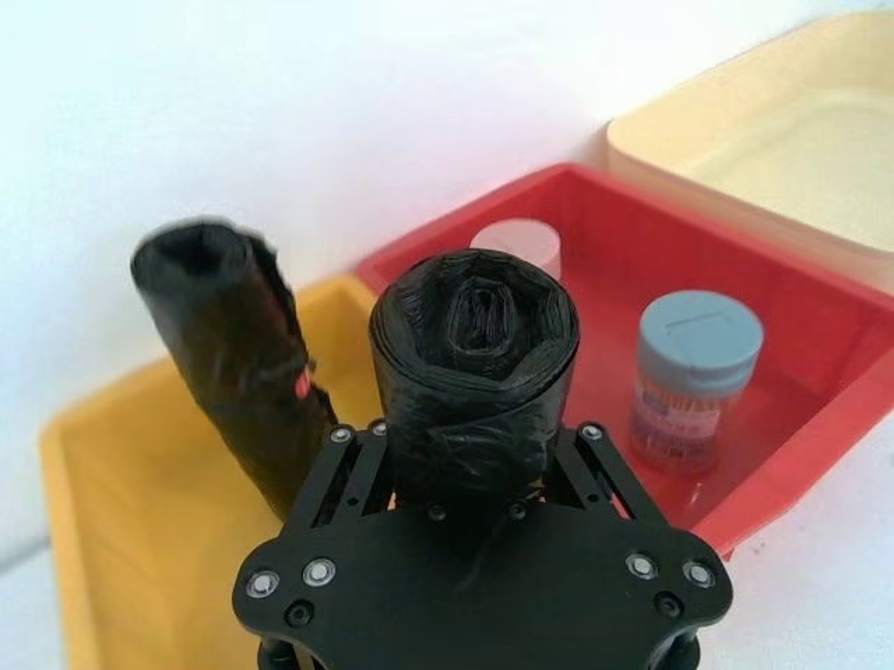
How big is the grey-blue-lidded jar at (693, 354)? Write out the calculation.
Actual size ≈ 9.0 cm
Edges: (659, 466), (713, 293)
Size in pixels = √((713 − 659)² + (466 − 293)²) = 181 px
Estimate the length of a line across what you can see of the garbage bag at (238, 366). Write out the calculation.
Actual size ≈ 4.5 cm
Edges: (191, 390), (301, 335)
Size in pixels = √((301 − 191)² + (390 − 335)²) = 123 px
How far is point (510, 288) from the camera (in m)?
0.12
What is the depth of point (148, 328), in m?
0.27
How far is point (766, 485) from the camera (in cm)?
19.7
